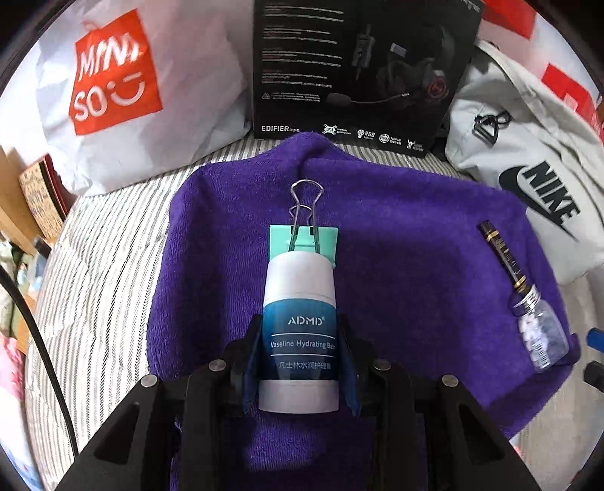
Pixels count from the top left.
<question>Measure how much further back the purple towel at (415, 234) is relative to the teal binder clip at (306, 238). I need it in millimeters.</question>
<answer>Estimated 30 millimetres.</answer>
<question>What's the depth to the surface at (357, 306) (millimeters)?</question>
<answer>Roughly 136 millimetres from the viewpoint.</answer>
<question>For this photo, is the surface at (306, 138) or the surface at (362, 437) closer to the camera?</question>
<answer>It's the surface at (362, 437).</answer>
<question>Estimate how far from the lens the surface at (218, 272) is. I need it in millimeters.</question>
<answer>Maybe 136 millimetres.</answer>
